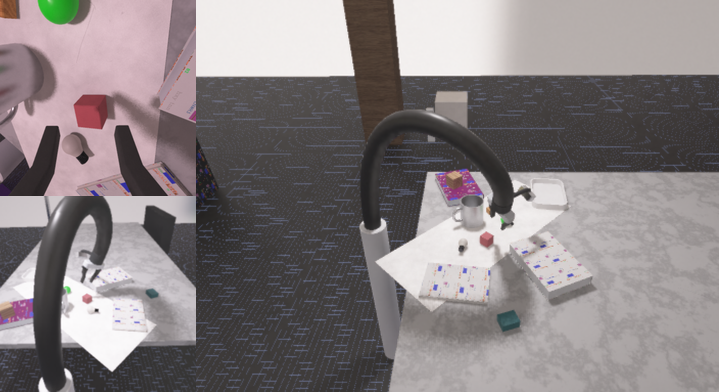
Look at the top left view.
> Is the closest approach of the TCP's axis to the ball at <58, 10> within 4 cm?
no
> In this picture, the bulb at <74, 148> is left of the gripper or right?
left
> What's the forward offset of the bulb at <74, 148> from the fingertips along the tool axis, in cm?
5 cm
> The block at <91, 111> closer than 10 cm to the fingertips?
yes
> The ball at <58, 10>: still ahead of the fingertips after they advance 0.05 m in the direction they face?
yes
